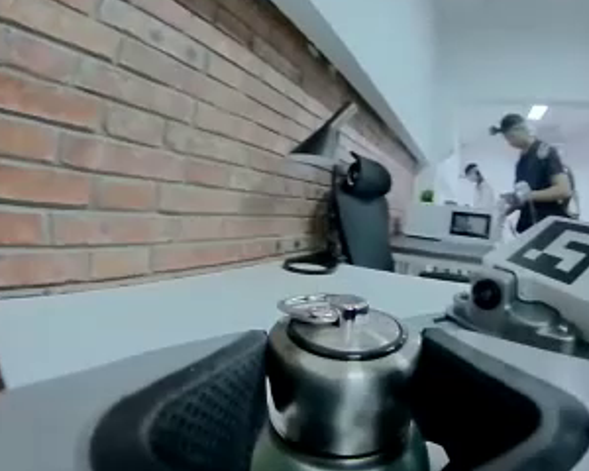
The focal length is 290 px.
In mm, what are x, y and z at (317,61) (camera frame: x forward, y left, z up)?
(982, -68, 645)

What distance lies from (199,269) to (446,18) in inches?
113.84

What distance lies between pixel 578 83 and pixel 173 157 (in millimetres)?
3182

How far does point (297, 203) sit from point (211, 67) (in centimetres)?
48.9

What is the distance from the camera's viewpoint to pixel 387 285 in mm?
791

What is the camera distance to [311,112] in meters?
0.98

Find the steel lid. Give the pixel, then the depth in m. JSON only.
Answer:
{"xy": [336, 352], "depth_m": 0.076}

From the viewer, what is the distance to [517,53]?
6.193 feet

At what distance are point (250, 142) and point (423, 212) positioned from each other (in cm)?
157.5

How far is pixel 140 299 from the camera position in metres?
0.51

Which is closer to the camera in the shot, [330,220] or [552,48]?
[330,220]

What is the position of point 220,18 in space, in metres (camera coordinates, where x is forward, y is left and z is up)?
(0.611, 0.201, 0.521)

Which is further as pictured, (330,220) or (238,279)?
(330,220)

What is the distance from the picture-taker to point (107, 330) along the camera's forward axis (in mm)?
405

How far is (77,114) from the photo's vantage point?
1.352 feet

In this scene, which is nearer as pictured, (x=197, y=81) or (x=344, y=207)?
(x=197, y=81)

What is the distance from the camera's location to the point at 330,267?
88.9 cm

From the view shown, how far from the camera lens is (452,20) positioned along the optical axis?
2.00 metres
